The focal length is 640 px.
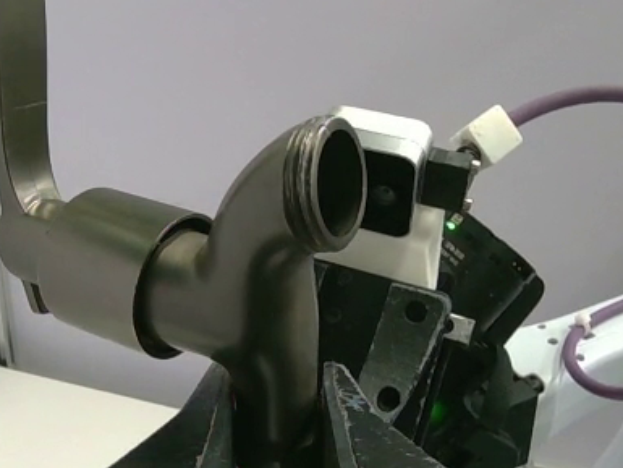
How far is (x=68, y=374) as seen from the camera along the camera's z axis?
960mm

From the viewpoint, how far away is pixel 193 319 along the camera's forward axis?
0.109 m

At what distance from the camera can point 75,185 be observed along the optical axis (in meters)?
0.840

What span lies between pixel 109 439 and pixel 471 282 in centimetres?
66.4

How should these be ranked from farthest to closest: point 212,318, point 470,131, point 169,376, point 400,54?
1. point 169,376
2. point 400,54
3. point 470,131
4. point 212,318

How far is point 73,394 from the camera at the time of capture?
34.62 inches

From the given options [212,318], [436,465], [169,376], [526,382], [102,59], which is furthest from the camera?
[169,376]

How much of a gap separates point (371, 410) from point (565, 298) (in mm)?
713

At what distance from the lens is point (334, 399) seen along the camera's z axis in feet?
0.378

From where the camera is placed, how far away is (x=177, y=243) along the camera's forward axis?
113 millimetres

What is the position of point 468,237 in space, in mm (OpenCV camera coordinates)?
(74, 2, 304)

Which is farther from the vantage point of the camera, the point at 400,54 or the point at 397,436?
the point at 400,54

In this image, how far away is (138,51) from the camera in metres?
0.753

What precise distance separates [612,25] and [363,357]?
1.789 feet

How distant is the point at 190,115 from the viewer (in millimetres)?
770

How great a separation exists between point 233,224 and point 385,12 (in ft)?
2.064

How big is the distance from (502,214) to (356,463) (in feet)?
2.249

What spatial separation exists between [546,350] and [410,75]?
0.398 m

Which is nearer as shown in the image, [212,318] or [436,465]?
[436,465]

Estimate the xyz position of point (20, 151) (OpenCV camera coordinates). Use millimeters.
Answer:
(-58, -16, 127)

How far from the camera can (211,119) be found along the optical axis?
76.7 centimetres

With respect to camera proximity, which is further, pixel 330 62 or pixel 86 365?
pixel 86 365

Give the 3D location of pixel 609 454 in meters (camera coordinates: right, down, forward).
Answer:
(0.248, 0.183, 0.517)
